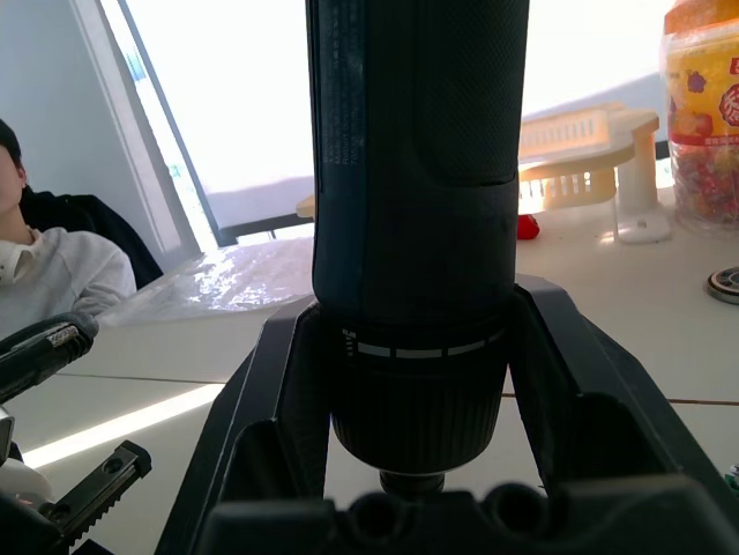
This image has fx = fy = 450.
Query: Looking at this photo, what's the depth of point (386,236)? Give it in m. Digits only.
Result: 0.071
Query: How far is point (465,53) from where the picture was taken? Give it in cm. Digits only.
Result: 6.3
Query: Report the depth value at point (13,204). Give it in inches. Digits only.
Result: 32.1
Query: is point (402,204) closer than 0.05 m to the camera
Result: nope
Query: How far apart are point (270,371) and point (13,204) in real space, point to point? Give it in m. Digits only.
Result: 0.998
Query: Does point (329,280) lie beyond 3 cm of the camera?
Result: yep
